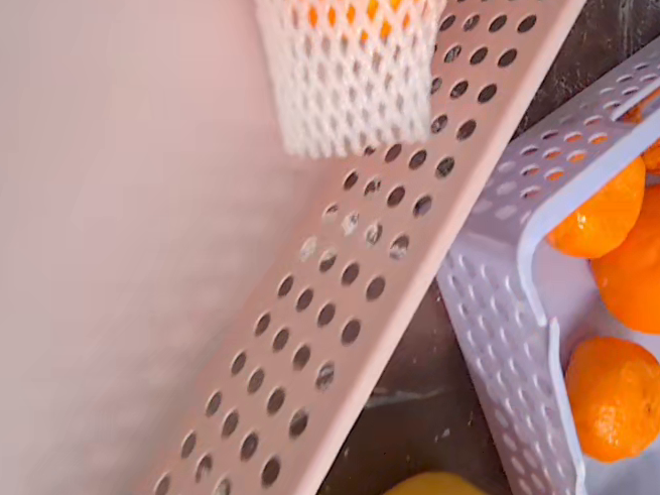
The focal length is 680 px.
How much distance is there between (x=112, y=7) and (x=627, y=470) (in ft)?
1.26

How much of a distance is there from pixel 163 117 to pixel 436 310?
153 millimetres

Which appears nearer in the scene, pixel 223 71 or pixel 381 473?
pixel 223 71

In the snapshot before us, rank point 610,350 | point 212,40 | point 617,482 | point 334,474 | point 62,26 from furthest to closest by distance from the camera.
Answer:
point 617,482, point 610,350, point 334,474, point 212,40, point 62,26

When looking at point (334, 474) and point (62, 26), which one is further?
point (334, 474)

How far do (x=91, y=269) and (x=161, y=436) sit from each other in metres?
0.06

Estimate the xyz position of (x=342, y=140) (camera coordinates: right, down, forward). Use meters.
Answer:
(0.005, -0.036, 0.240)

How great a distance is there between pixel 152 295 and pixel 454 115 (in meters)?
0.12

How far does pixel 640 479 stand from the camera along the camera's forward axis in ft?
1.43

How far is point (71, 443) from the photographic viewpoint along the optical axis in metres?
0.26

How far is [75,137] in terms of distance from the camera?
235mm

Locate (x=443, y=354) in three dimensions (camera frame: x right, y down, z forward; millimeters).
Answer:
(57, 47, 333)

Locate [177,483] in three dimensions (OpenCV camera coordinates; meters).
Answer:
(-0.048, 0.071, 0.249)

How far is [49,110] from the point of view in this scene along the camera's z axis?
0.23 m

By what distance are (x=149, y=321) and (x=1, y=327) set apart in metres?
0.04

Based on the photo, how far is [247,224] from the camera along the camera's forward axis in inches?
10.55

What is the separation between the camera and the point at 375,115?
0.764 ft

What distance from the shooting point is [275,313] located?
0.836ft

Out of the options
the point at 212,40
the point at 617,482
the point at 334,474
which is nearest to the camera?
the point at 212,40

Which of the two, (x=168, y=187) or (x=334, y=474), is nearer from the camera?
(x=168, y=187)

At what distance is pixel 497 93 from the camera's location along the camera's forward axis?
0.728 ft

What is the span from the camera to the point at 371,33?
8.46 inches

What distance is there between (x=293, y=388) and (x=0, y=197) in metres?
0.11
